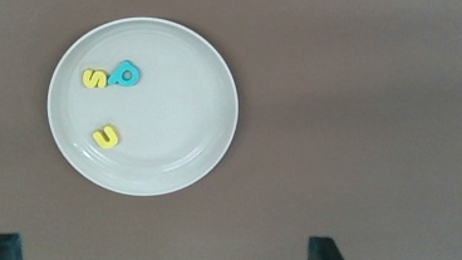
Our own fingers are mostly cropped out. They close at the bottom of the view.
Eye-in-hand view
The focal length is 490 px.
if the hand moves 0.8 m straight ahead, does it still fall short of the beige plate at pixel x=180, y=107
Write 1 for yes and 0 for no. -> 0
